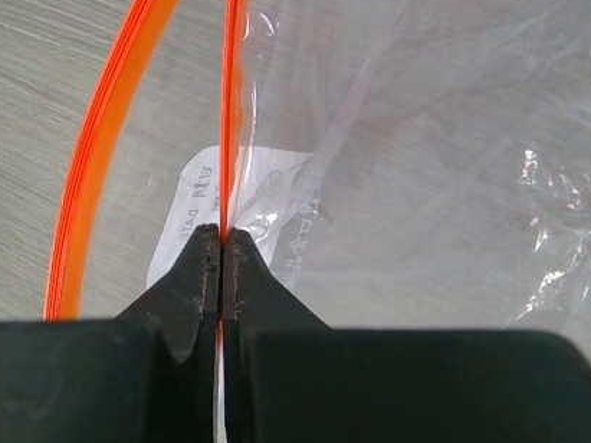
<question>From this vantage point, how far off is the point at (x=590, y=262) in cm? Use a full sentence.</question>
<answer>The camera sees the point at (x=590, y=262) at a depth of 31.8 centimetres.</answer>
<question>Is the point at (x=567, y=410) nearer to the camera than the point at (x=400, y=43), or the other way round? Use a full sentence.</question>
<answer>Between the point at (x=400, y=43) and the point at (x=567, y=410), the one more in the foreground is the point at (x=567, y=410).</answer>
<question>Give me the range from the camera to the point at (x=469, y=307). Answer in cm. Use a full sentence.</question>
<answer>From the viewpoint of this photo, the point at (x=469, y=307) is 33.4 centimetres away.</answer>
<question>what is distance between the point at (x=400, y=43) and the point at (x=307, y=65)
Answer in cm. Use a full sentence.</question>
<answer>The Euclidean distance from the point at (x=400, y=43) to the point at (x=307, y=65) measures 5.3 centimetres.</answer>
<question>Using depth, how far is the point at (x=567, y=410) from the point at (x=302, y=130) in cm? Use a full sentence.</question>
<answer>The direct distance between the point at (x=567, y=410) and the point at (x=302, y=130) works out to 29.9 centimetres.</answer>
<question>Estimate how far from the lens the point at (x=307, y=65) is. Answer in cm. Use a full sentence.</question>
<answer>From the lens, the point at (x=307, y=65) is about 32.1 centimetres away.</answer>
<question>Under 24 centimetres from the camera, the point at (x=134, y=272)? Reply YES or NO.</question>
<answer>NO</answer>
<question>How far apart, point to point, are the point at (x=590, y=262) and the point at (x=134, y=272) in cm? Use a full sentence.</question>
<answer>The distance from the point at (x=590, y=262) to the point at (x=134, y=272) is 26.4 centimetres.</answer>
